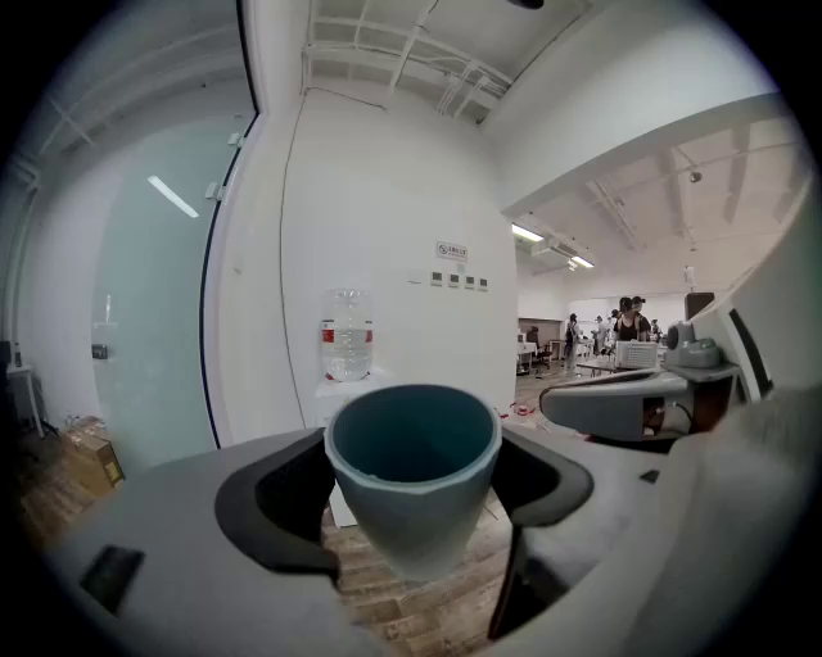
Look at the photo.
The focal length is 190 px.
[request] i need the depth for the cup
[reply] In this image, the depth of the cup is roughly 10.2 cm.
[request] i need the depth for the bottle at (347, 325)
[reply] In this image, the depth of the bottle at (347, 325) is roughly 85.2 cm.
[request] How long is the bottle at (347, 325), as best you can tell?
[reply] The true length of the bottle at (347, 325), not its pixel size, is 43.4 cm.
